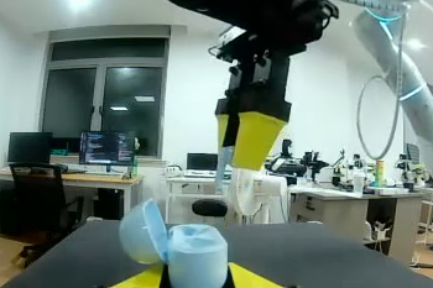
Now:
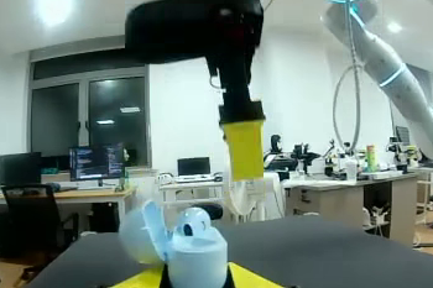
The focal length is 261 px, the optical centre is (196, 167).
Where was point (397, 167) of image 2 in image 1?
[404, 185]
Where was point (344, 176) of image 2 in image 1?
[351, 187]
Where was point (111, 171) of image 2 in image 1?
[121, 158]
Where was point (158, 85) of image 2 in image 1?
[176, 78]
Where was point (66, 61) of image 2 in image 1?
[85, 44]
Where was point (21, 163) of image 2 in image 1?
[31, 142]
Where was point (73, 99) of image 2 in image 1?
[89, 83]
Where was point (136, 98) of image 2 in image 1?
[152, 88]
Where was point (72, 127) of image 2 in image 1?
[85, 111]
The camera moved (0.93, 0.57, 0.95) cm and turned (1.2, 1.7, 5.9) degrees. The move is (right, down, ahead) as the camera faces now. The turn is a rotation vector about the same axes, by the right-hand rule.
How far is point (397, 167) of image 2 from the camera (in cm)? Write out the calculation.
Same point in image 1: (404, 185)
Lens distortion: too large to triangulate
Depth ≈ 165.3 cm
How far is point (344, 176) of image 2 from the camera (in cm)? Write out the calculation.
Same point in image 1: (351, 187)
Lens distortion: too large to triangulate
Depth ≈ 166.4 cm
